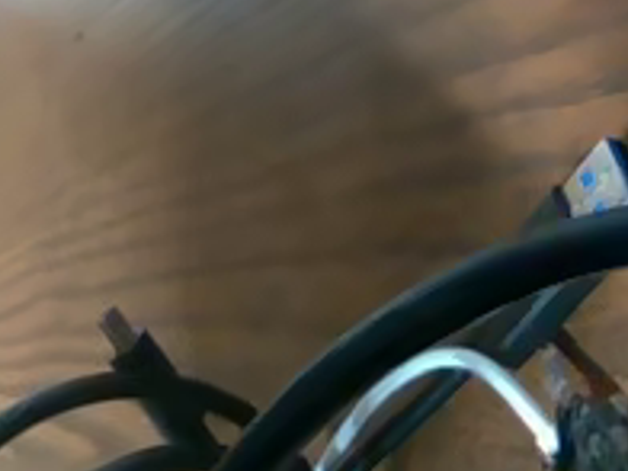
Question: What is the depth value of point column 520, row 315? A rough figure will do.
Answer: 0.17m.

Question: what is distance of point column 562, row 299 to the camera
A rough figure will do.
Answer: 0.16m.

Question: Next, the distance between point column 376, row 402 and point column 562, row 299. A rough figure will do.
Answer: 0.05m.

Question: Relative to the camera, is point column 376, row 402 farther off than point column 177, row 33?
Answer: No.

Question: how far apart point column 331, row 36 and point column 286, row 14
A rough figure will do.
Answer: 0.02m.

